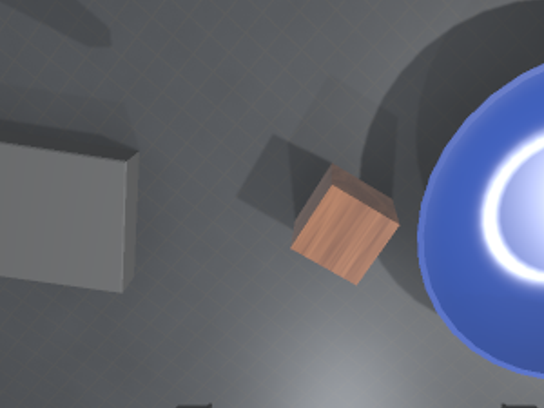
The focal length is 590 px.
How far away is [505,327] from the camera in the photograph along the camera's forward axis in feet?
0.976

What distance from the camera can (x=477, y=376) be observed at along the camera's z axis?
0.332 meters

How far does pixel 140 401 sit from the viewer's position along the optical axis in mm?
359

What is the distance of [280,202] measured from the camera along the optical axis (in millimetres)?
309

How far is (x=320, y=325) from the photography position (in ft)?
1.084

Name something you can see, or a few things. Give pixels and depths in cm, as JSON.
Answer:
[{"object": "cube", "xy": [345, 225], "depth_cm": 27.0}]

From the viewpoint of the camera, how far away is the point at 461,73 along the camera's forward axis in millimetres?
278

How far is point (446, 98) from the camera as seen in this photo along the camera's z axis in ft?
0.926

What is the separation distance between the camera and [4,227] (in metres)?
0.305
